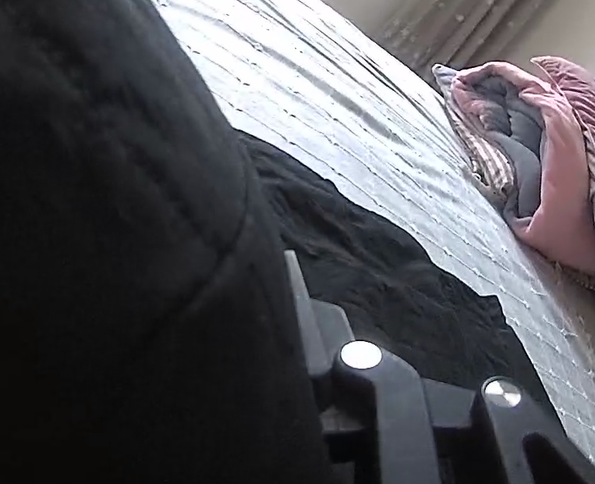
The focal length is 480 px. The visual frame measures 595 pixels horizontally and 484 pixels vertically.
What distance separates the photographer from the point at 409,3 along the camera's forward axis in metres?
2.018

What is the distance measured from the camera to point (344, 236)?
39.0cm

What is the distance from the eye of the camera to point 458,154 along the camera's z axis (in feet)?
3.543

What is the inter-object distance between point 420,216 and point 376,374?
0.587 meters

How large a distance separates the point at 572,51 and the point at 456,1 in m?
0.623

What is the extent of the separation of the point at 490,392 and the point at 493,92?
1.261 metres

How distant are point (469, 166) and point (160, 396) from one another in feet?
3.631

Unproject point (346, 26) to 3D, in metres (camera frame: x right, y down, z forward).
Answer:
(0.153, -0.592, 1.250)

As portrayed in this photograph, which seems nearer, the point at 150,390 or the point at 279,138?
the point at 150,390

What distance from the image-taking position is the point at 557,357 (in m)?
0.677

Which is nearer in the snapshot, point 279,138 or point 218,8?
point 279,138

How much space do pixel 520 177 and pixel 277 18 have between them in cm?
63.3

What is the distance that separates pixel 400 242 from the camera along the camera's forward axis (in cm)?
45.9

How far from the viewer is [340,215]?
1.336 feet

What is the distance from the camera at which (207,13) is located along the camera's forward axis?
23.52 inches

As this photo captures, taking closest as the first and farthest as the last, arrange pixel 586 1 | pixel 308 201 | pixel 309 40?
pixel 308 201 < pixel 309 40 < pixel 586 1

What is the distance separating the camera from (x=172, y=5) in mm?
543

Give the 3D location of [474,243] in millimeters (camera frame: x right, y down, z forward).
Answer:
(282, 12, 732)

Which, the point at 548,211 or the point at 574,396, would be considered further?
the point at 548,211

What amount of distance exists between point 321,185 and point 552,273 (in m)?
0.791

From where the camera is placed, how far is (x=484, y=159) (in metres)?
1.068

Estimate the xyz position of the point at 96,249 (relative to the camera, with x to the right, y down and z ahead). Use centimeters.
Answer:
(-2.3, 0.1, 5.2)

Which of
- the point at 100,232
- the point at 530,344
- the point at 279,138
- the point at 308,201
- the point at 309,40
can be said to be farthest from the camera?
the point at 309,40
